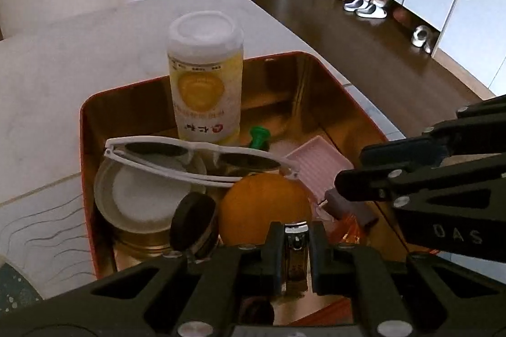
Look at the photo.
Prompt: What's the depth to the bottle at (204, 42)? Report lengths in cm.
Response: 17.0 cm

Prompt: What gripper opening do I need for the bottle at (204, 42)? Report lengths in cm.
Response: 4.2 cm

